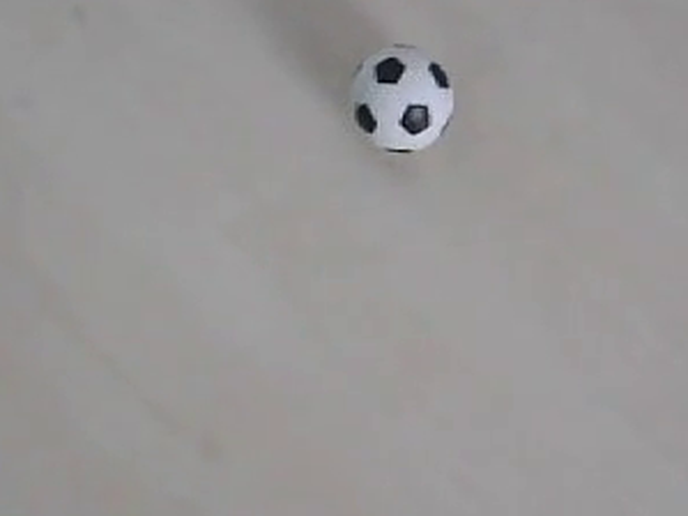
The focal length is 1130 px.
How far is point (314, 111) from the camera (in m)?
0.41
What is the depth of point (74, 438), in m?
0.39
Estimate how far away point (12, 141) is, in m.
0.42
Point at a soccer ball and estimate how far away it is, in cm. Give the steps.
Location: (401, 86)
Edge pixels: (401, 47), (401, 153)
Apparent size = 153 - 47 = 106 px
Actual size ~ 3.4 cm
Distance from the camera = focal length * actual size / apparent size = 1130 * 3.4 / 106 = 36.2 cm
